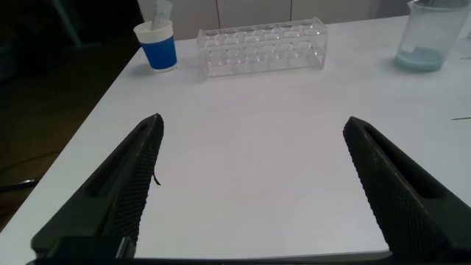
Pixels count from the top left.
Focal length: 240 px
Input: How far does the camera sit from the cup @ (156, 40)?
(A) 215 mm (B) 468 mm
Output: (B)
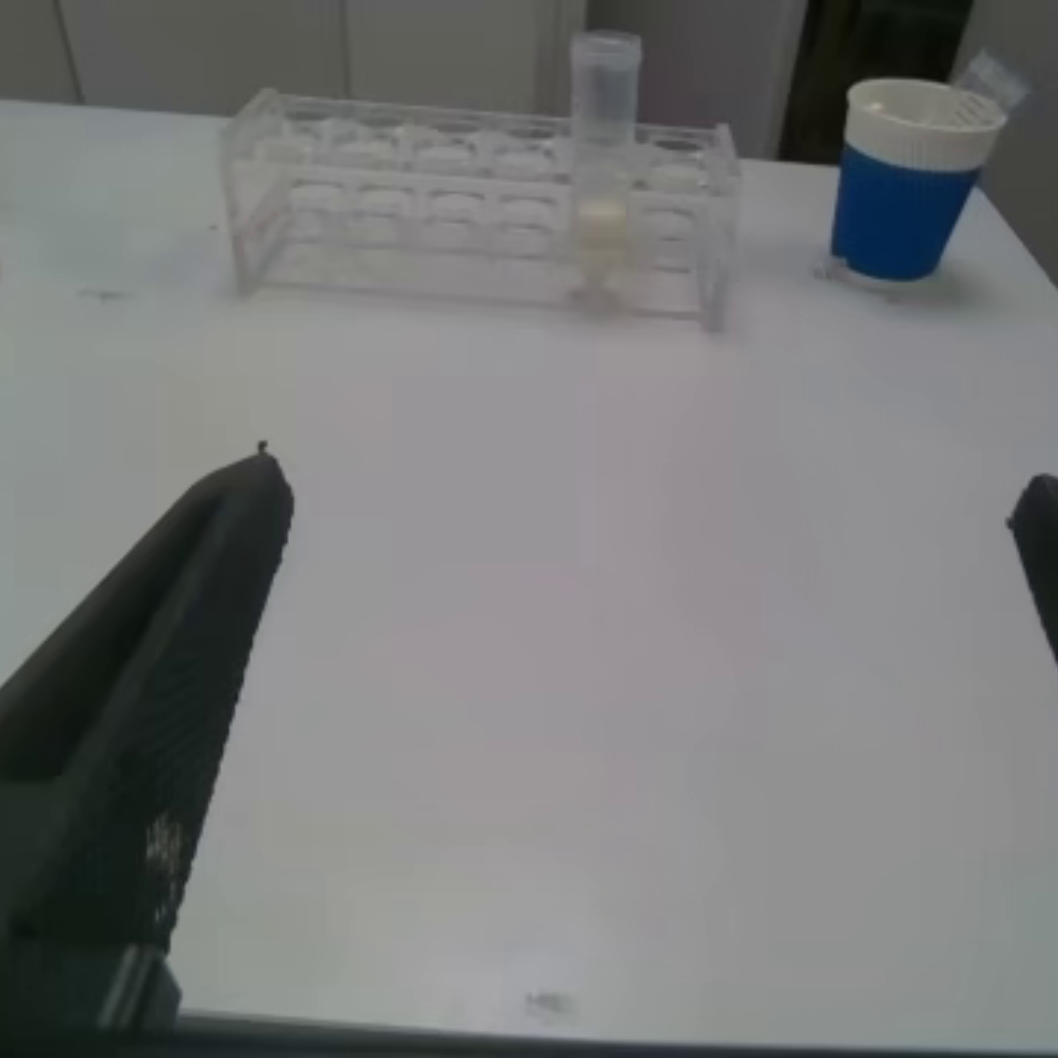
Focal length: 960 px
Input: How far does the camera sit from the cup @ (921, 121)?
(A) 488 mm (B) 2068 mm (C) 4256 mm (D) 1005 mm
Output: (A)
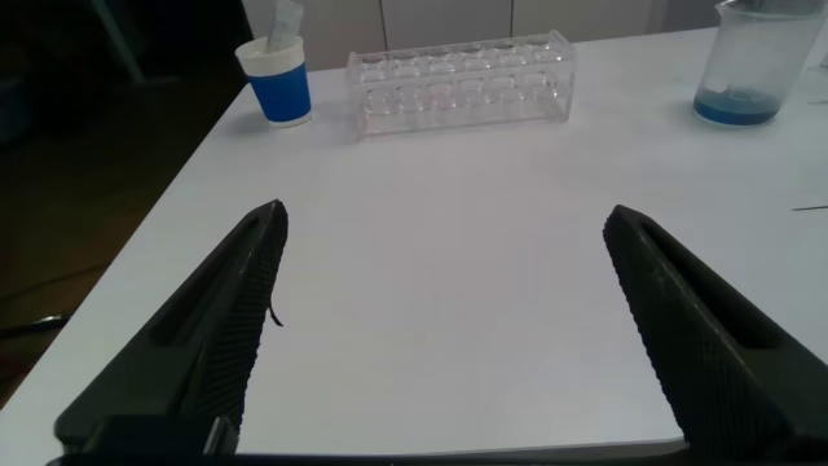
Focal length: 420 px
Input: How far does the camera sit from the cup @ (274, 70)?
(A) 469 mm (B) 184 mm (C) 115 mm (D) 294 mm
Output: (A)
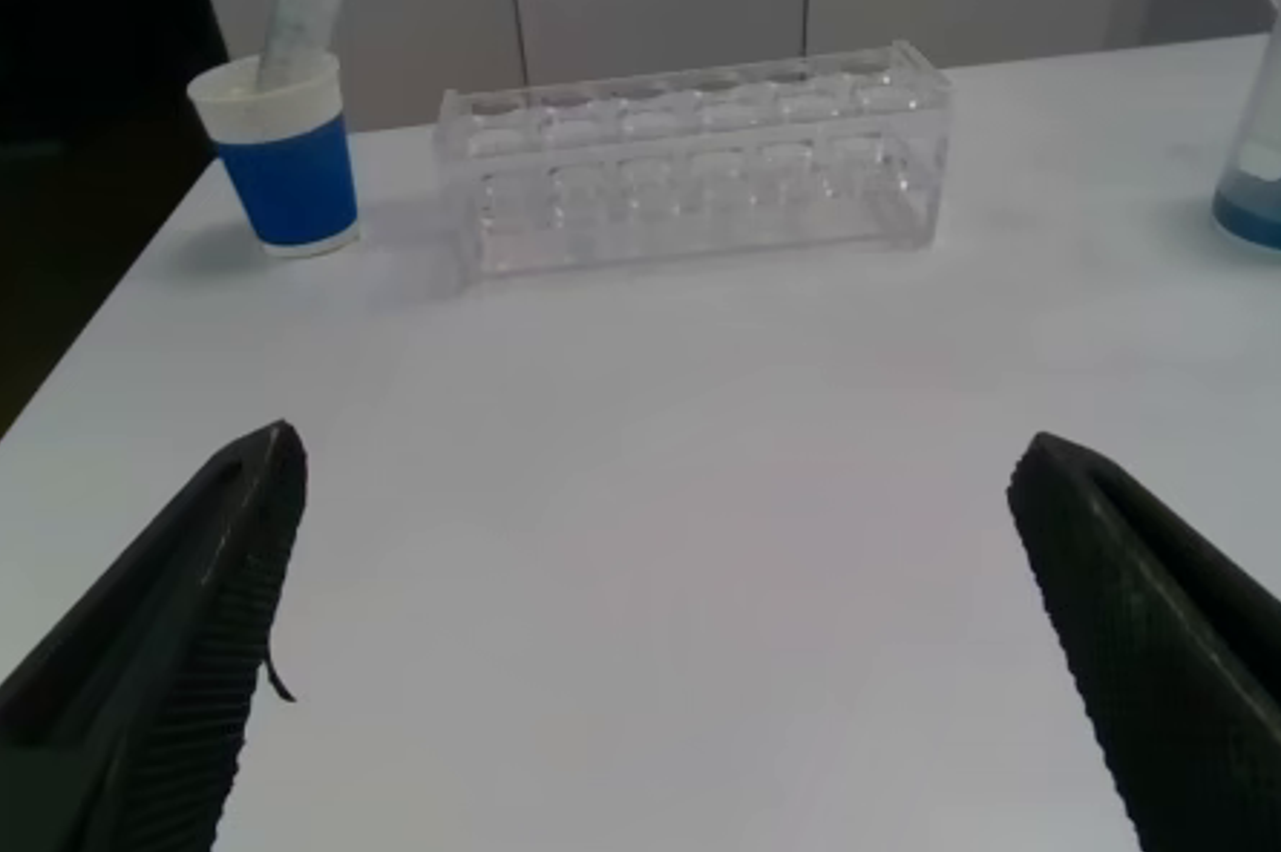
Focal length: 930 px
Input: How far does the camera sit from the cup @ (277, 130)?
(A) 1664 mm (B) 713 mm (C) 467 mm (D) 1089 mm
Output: (C)
